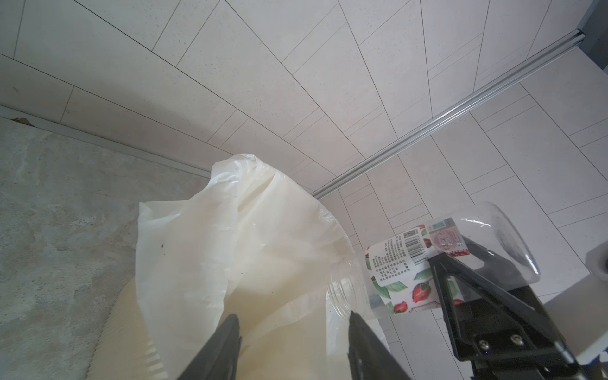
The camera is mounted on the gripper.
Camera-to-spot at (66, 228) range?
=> 30.9 cm.
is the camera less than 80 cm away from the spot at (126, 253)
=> Yes.
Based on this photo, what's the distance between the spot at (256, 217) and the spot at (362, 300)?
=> 18.3 cm.
